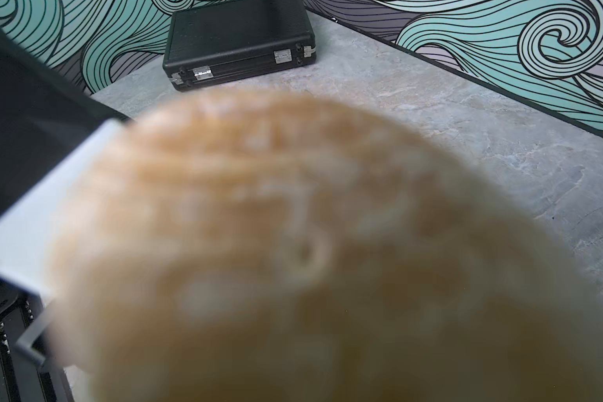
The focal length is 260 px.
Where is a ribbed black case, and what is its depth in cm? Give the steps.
Position in the image: (232, 40)
Edges: (164, 54), (310, 24)
Apparent span = sqrt((310 - 164)^2 + (54 - 24)^2) = 149 px
Physical span ≈ 30.1 cm
Distance = focal length * physical span / apparent span = 260 * 30.1 / 149 = 52.5 cm
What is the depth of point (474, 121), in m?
0.456
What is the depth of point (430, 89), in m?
0.508
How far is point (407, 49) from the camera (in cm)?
61.0
